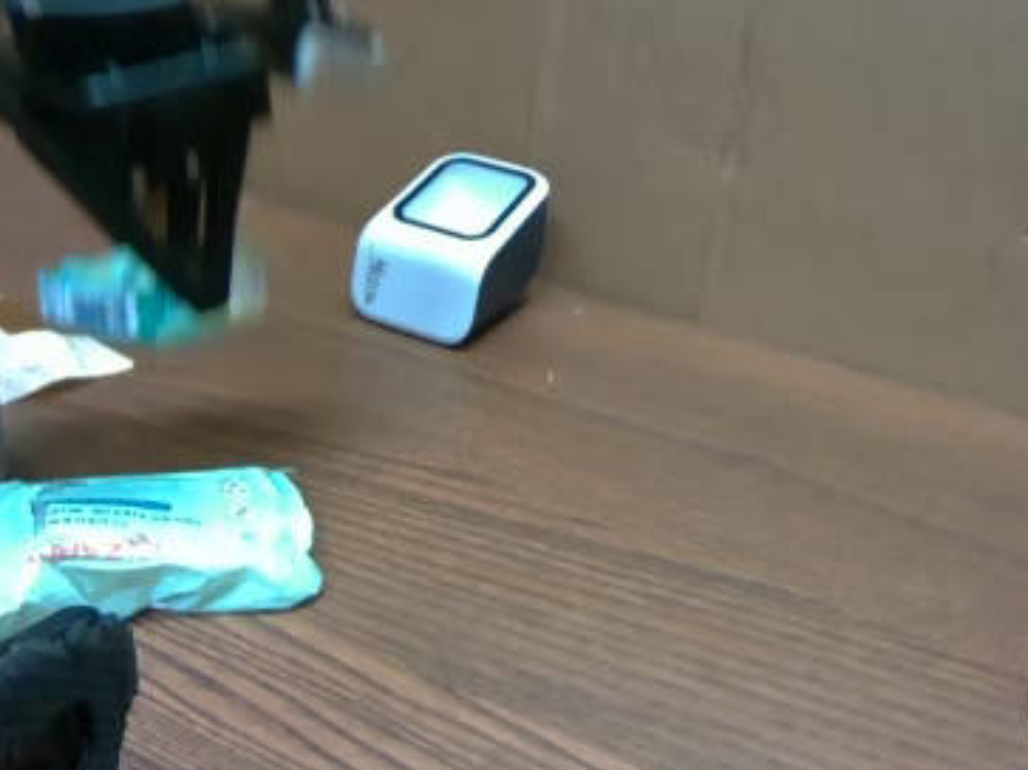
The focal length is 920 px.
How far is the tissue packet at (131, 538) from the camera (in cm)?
36.0
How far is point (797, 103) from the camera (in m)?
0.591
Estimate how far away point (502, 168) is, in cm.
63.0
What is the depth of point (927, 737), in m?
0.341
